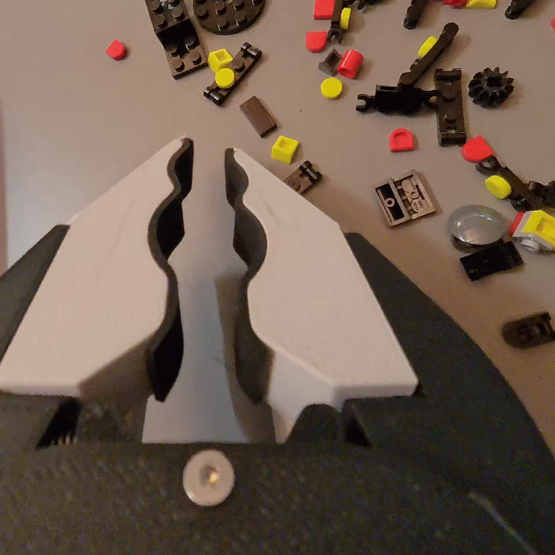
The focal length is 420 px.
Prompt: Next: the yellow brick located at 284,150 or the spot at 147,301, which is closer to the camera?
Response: The spot at 147,301, it seems.

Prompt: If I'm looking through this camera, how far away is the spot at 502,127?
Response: Roughly 15.2cm.

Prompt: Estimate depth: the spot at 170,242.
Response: The depth is 9.6cm.

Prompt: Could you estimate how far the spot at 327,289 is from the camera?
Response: The spot at 327,289 sits about 8.5cm away.

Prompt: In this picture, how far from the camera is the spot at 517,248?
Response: Looks like 15.1cm.

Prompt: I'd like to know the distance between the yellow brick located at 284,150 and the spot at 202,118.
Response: I get 3.9cm.

